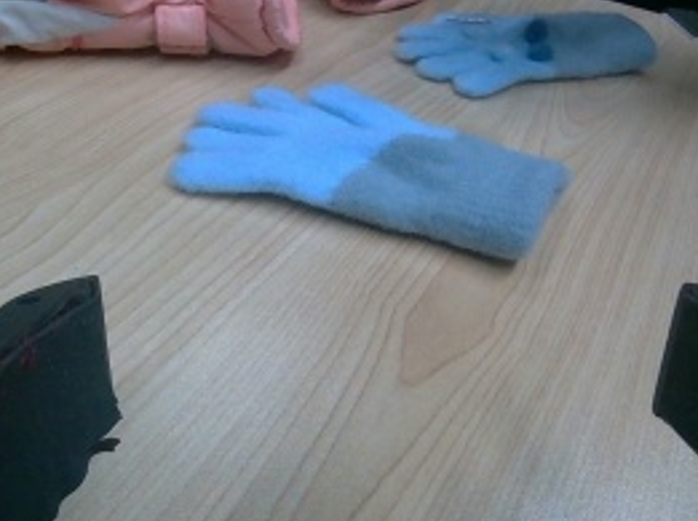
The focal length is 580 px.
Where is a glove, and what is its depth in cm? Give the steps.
Pixel: (335, 153)
Edges: (195, 123), (553, 200)
Span in pixels = sqrt((553 - 195)**2 + (200 - 123)**2) = 366 px
Actual span ~ 13.4 cm
Depth = focal length * actual span / span in pixels = 580 * 13.4 / 366 = 21.2 cm
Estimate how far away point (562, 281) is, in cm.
18.6
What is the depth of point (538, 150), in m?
0.243
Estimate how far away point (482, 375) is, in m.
0.155
